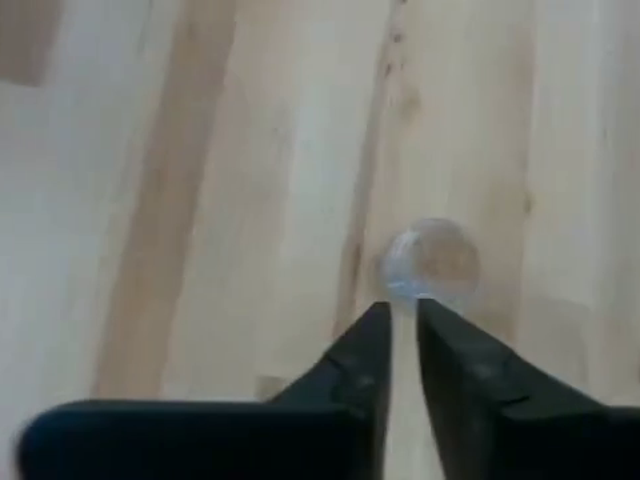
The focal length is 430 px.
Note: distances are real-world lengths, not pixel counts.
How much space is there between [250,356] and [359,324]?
0.142m

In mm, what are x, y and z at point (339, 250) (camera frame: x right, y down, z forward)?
(11, 5, 230)

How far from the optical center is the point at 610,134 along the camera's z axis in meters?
0.252

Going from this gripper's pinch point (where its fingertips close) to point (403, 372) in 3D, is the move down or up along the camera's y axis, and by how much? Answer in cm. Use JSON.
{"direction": "down", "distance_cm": 4.9}

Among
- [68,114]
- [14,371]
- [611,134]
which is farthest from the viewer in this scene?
[611,134]

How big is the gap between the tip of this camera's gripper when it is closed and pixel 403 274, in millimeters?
124

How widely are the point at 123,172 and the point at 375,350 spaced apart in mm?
196

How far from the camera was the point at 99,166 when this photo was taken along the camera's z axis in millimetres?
229

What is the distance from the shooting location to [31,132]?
0.752 feet

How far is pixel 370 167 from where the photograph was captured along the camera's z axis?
238mm

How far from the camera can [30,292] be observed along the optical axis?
21.7 cm

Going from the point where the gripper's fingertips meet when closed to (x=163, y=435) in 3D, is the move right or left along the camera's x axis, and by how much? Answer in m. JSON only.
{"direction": "left", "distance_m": 0.033}

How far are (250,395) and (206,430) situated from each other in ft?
0.627

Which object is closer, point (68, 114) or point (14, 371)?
point (14, 371)

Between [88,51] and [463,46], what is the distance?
8.25 inches

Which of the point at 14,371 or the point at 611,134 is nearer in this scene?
the point at 14,371

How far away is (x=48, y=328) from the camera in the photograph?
21.4 cm

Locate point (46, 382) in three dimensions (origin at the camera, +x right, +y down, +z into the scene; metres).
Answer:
(-0.127, 0.066, 0.211)

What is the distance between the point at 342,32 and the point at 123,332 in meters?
0.200

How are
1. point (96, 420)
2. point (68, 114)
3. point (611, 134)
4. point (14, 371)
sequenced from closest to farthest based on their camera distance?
point (96, 420), point (14, 371), point (68, 114), point (611, 134)

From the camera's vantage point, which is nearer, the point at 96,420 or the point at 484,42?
the point at 96,420

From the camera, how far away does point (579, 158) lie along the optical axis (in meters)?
0.248

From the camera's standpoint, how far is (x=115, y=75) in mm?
237

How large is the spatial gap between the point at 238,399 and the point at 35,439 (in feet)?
0.615

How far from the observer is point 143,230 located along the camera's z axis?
0.225 metres

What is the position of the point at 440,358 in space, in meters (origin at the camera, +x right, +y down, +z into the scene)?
(0.023, 0.022, 0.079)

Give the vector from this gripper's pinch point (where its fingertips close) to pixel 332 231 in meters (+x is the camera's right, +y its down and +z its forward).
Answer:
(-0.013, -0.025, 0.123)
